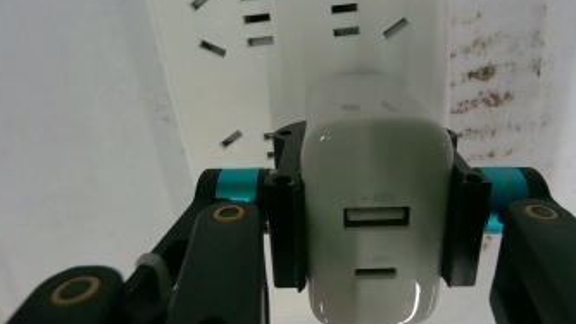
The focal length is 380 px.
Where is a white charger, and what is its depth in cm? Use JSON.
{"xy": [378, 147], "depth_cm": 7.9}
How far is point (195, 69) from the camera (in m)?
0.111
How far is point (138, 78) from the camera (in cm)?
14.0
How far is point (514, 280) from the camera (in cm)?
7.2
